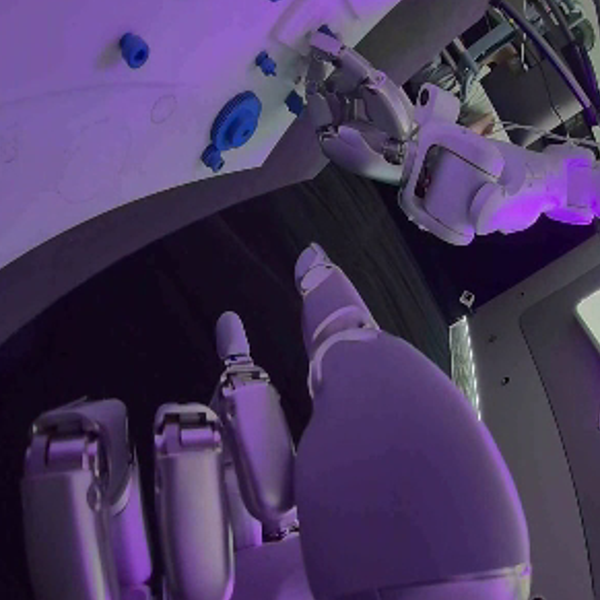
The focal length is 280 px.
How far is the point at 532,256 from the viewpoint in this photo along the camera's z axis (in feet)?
7.165

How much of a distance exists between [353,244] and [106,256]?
5.464 ft

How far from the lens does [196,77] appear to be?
19.6 cm

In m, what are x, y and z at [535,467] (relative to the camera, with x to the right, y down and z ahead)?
(1.195, 0.600, 0.969)

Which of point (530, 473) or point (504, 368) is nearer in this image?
point (530, 473)

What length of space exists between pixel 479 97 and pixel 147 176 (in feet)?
5.922

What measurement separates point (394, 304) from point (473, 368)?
0.803 meters

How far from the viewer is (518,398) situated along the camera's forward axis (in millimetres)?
1360

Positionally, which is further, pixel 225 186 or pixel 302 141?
pixel 302 141

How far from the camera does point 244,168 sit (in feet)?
1.344

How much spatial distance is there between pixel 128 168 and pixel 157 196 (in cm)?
8.5

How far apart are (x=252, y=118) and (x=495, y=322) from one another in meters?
2.572

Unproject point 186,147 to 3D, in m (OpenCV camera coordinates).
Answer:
(-0.112, -0.127, 0.259)

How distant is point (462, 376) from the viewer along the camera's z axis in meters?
1.966

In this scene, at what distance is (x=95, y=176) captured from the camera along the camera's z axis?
0.590ft

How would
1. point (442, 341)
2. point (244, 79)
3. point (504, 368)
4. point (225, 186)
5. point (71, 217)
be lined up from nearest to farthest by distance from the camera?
point (71, 217) < point (244, 79) < point (225, 186) < point (504, 368) < point (442, 341)

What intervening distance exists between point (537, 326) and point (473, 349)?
1.909 ft

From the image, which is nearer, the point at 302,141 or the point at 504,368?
the point at 302,141

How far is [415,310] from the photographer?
2190mm

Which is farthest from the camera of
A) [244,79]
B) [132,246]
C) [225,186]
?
[225,186]

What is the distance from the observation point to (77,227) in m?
0.205

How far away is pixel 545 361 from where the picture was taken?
137.7 cm

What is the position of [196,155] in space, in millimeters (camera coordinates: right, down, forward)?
(-111, -130, 285)
